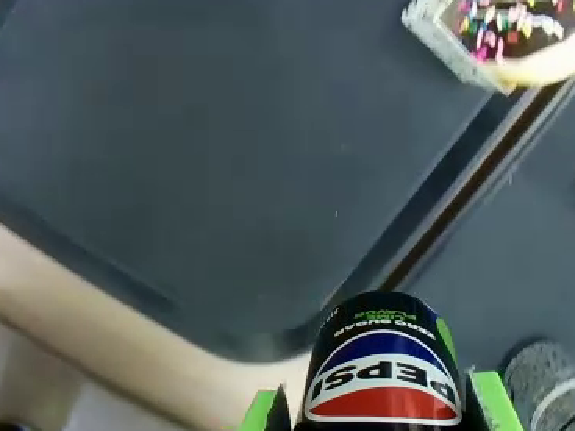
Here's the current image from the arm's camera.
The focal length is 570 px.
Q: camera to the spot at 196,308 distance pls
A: 327mm
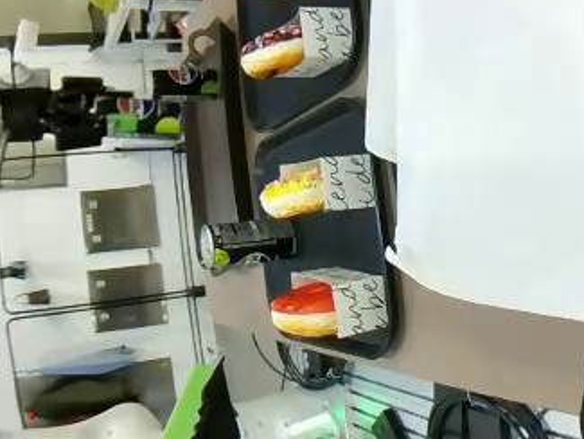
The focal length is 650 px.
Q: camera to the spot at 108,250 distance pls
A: 4177mm
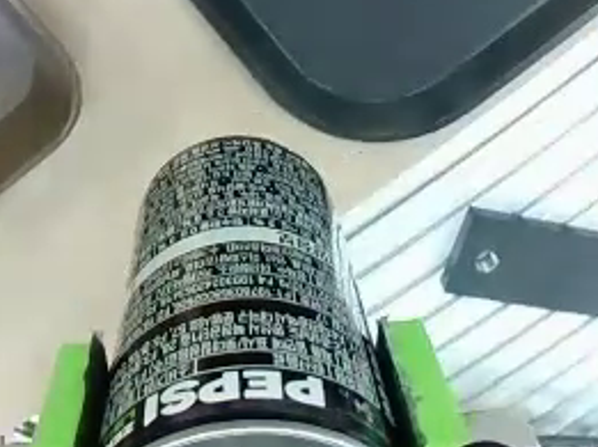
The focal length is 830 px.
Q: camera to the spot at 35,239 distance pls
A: 361mm
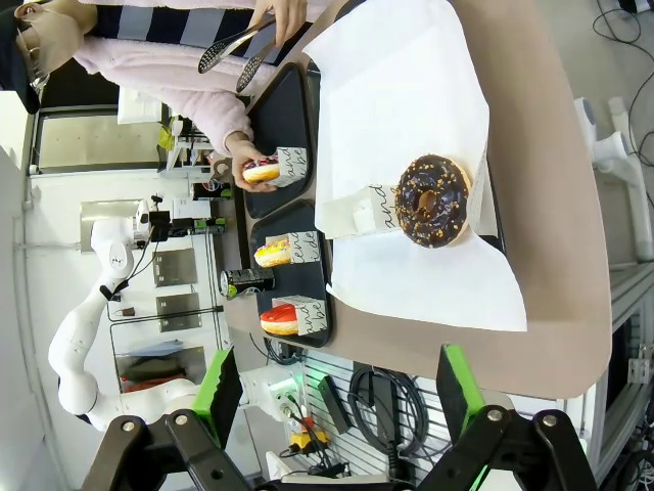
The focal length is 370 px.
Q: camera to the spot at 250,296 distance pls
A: 954mm
